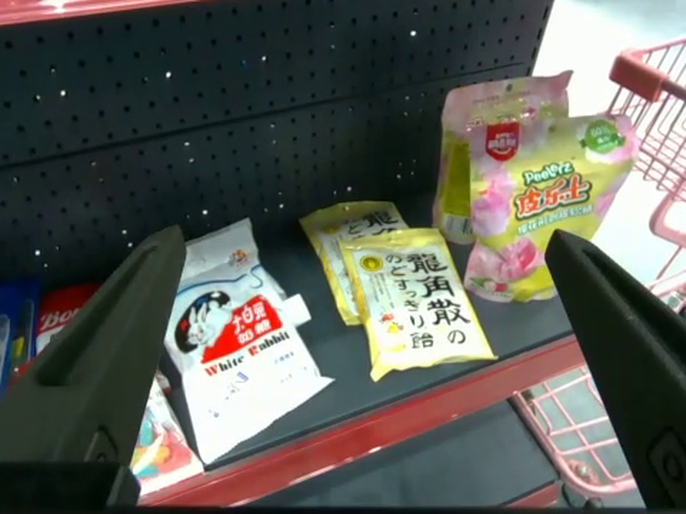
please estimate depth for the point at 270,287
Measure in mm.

503 millimetres

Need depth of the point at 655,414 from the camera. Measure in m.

0.087 metres

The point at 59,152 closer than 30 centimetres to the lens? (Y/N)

N

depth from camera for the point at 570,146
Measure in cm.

47.3 centimetres

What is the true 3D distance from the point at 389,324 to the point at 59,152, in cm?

38.2 centimetres

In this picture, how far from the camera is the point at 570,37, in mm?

2683 millimetres

